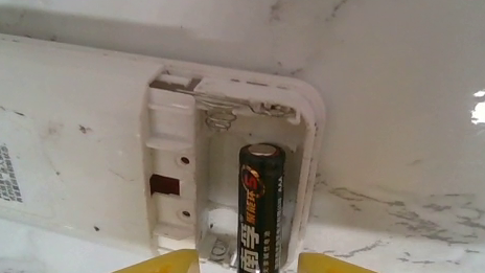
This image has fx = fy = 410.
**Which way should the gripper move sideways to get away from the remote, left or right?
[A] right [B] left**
[A]

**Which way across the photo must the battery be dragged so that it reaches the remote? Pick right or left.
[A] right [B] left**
[B]

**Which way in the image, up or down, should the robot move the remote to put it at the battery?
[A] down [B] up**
[A]

